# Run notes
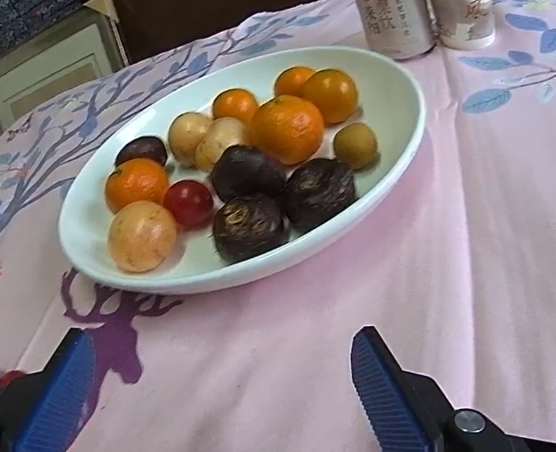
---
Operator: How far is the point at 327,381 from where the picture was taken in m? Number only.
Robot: 0.173
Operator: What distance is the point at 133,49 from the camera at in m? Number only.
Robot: 1.152
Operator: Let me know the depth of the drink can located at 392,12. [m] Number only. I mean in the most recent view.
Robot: 0.326
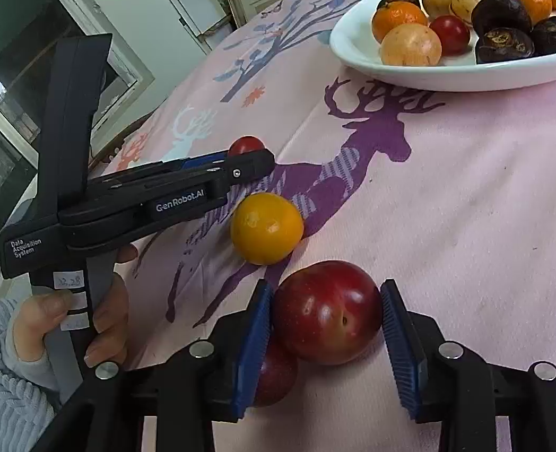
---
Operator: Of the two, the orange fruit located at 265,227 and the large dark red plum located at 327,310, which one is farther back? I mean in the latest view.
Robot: orange fruit
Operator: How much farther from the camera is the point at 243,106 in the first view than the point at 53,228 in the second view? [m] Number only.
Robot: 0.194
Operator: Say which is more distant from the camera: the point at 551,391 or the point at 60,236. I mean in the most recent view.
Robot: point at 60,236
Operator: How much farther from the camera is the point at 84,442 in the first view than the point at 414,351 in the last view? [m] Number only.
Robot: 0.107
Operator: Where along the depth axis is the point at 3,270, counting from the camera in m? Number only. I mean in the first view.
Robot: 0.314
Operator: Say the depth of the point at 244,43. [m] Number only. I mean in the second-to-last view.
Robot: 0.502
